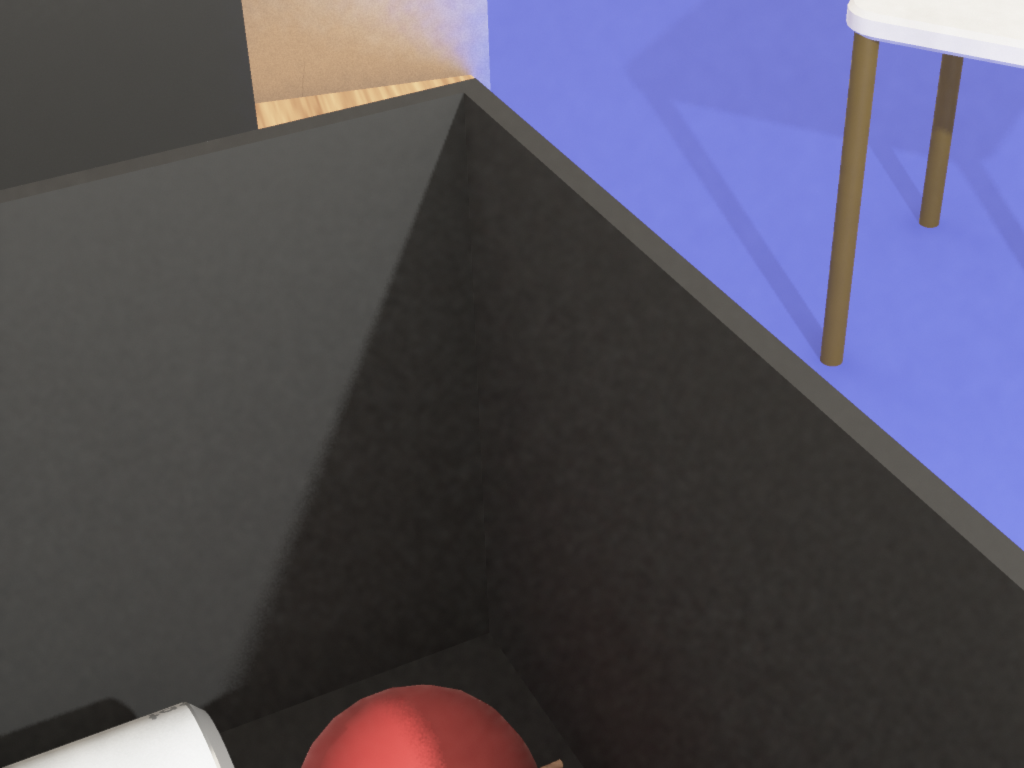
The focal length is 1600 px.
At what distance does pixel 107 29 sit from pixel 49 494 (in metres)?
0.154

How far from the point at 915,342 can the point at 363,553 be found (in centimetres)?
157.1

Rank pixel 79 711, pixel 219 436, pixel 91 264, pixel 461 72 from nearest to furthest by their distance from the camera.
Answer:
pixel 91 264, pixel 219 436, pixel 79 711, pixel 461 72

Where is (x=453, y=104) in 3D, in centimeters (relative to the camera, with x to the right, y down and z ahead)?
(-1.7, -8.1, 46.4)

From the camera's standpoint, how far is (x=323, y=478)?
0.516 m

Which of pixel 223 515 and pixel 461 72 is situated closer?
pixel 223 515

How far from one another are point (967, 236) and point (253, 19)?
4.908ft

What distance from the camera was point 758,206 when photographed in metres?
2.295

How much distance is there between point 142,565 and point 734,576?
201 mm

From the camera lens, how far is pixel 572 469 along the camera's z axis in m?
0.470

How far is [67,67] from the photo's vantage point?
52.0 cm

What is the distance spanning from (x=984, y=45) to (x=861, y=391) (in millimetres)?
457

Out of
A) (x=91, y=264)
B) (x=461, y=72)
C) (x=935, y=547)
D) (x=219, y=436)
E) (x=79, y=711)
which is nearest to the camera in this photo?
(x=935, y=547)

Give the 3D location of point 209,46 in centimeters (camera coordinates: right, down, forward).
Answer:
(-10.1, -11.2, 53.3)

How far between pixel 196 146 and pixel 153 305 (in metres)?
0.047

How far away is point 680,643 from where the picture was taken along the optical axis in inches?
17.14

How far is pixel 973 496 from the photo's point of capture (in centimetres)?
176.2

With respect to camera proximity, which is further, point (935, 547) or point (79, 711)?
point (79, 711)

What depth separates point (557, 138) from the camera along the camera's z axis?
8.149 ft

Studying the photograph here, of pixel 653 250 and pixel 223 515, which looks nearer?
pixel 653 250

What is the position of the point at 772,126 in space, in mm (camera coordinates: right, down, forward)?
(406, -402, 2498)

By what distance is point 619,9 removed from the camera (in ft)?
9.477

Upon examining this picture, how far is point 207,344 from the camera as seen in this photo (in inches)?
18.46
